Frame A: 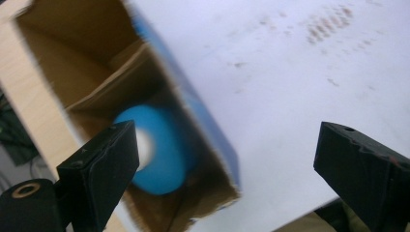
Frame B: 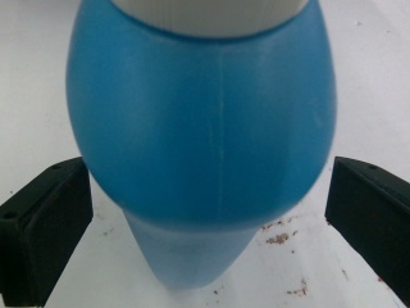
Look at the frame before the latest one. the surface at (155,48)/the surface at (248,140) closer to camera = the surface at (155,48)
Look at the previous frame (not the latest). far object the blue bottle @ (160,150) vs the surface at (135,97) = the surface at (135,97)
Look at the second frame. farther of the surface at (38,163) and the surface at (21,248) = the surface at (38,163)
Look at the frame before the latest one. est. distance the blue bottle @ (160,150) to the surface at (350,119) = 29.8 cm
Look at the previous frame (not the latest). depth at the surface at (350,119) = 31.7 cm
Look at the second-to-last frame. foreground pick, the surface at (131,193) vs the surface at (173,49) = the surface at (131,193)
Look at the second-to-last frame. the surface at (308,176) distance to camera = 32.6 cm
